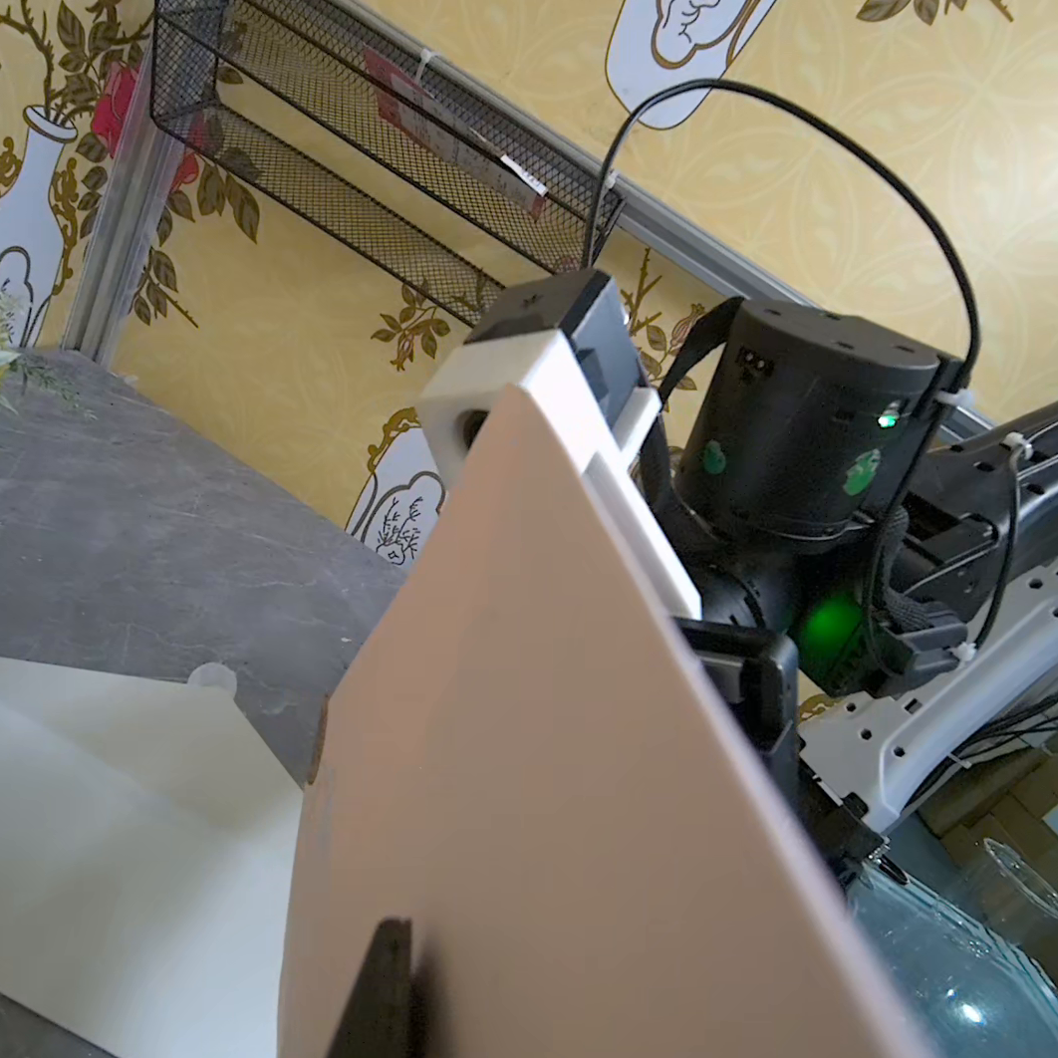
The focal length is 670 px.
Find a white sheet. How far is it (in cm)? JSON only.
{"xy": [63, 832], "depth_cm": 30.5}
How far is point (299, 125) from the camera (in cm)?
68.1
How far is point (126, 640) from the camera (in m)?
0.424
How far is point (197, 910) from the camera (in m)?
0.309
